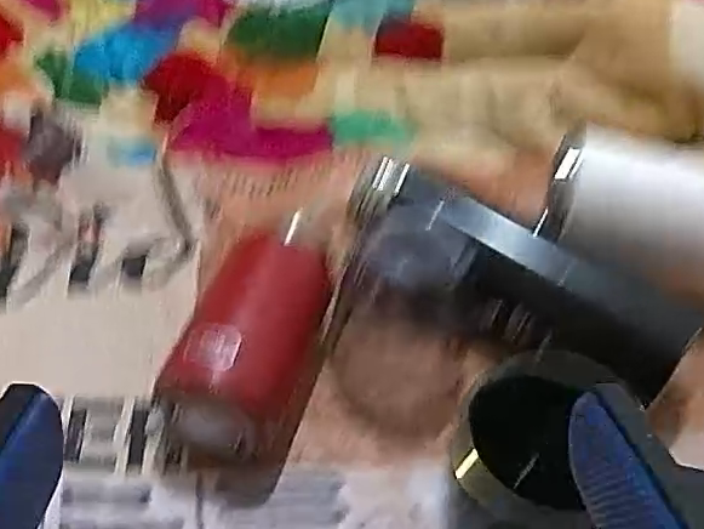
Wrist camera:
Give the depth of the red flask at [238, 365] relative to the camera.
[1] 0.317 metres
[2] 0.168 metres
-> 1
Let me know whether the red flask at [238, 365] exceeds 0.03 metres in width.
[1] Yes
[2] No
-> 1
